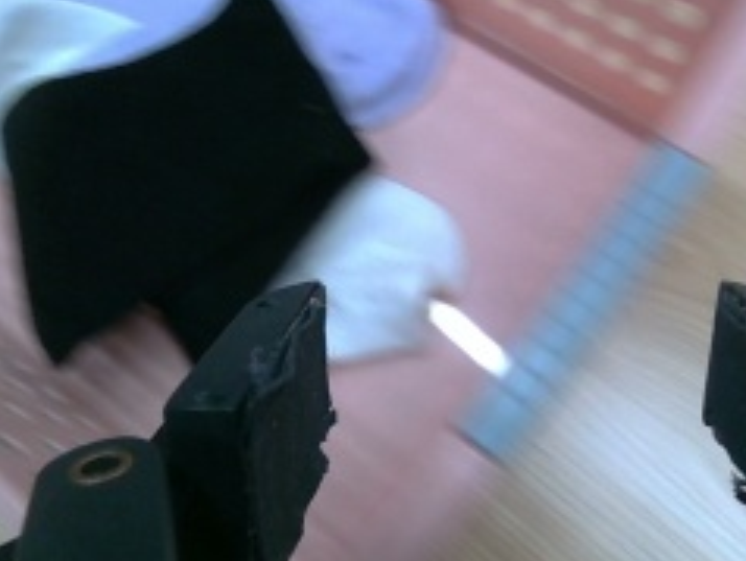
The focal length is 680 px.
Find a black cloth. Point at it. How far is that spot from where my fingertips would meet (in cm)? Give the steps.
Where the fingertips would meet: pixel (513, 330), depth: about 11.2 cm
Black cloth: pixel (186, 155), depth: about 21.7 cm
Forward = object depth - fingertip depth = 21.7 - 11.2 = 10.5 cm
Right of the fingertips: about -9.6 cm
Down from the fingertips: about -5.0 cm
Straight-line distance = sqrt(forward^2 + right^2 + down^2) = sqrt(10.5^2 + (-9.6)^2 + (-5.0)^2) = 15.1 cm
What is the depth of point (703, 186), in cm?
23.9
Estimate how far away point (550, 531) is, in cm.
20.5
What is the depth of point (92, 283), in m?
0.20
